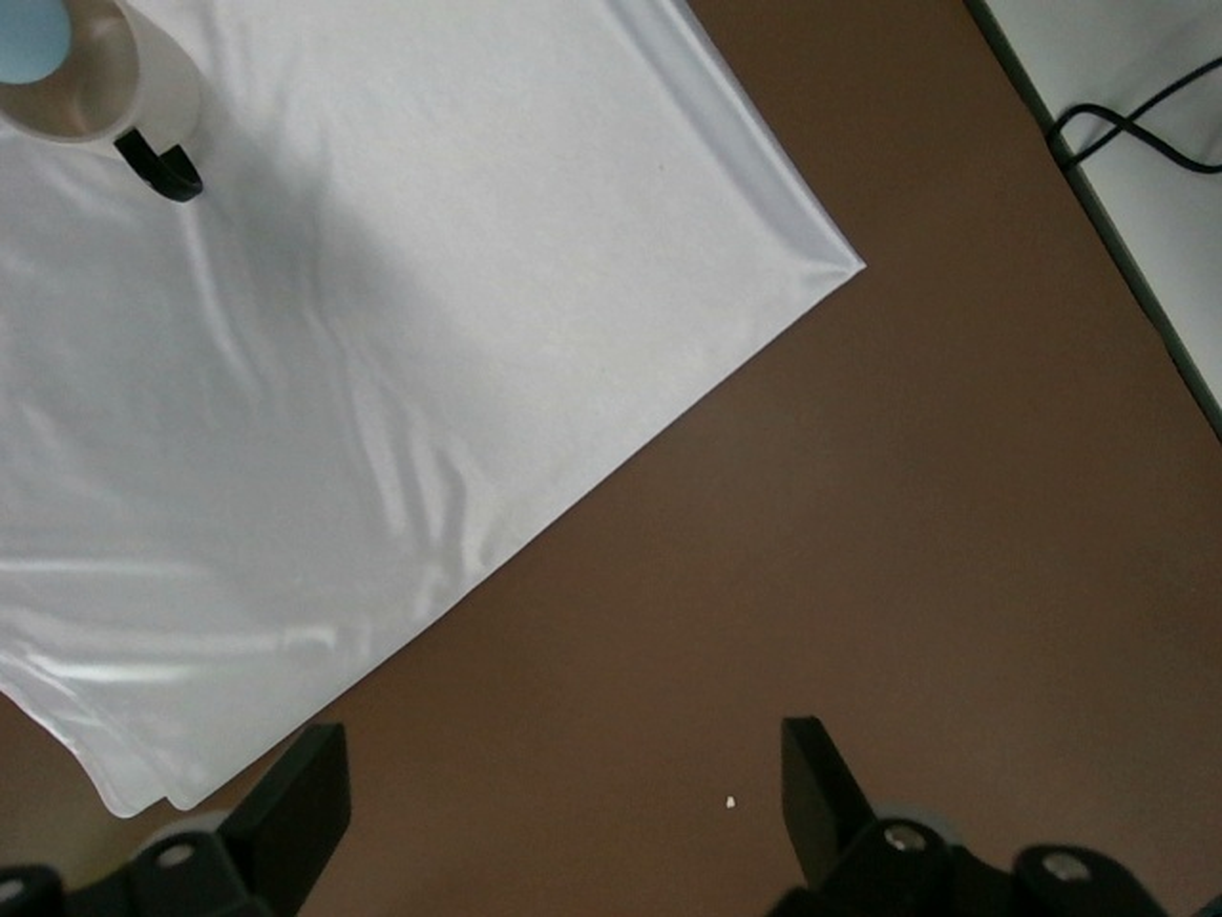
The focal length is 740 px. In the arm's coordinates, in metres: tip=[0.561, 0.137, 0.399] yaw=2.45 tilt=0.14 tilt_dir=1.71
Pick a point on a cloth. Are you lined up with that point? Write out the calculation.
Cloth: at (489, 234)
Going straight down, the gripper lands at: (539, 429)
Error right in the image ≈ -0.031 m
Error up in the image ≈ 0.142 m
Image right, in the arm's axes = (cos(yaw), sin(yaw)) = (cos(2.45), sin(2.45)) = (-0.770, 0.638)
Image up, in the arm's axes = (-sin(yaw), cos(yaw)) = (-0.638, -0.770)
Move = error right * image right + error up * image up = -0.031 * (-0.770, 0.638) + 0.142 * (-0.638, -0.770) = (-0.067, -0.129) m
Goal = tip + move = (0.561, 0.137) + (-0.067, -0.129) = (0.494, 0.008) m
Distance to move = sqrt((-0.067)^2 + (-0.129)^2) = 0.145 m
Lined up (within 0.02 m)? 0.145 >= 0.02, so no
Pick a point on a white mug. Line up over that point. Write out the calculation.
White mug: at (121, 96)
Going straight down, the gripper lands at: (539, 429)
Error right in the image ≈ -0.223 m
Error up in the image ≈ 0.209 m
Image right, in the arm's axes = (cos(yaw), sin(yaw)) = (cos(2.45), sin(2.45)) = (-0.770, 0.638)
Image up, in the arm's axes = (-sin(yaw), cos(yaw)) = (-0.638, -0.770)
Move = error right * image right + error up * image up = -0.223 * (-0.770, 0.638) + 0.209 * (-0.638, -0.770) = (0.038, -0.303) m
Goal = tip + move = (0.561, 0.137) + (0.038, -0.303) = (0.599, -0.166) m
Distance to move = sqrt(0.038^2 + (-0.303)^2) = 0.305 m
Lined up already (within 0.02 m)? 0.305 >= 0.02, so no
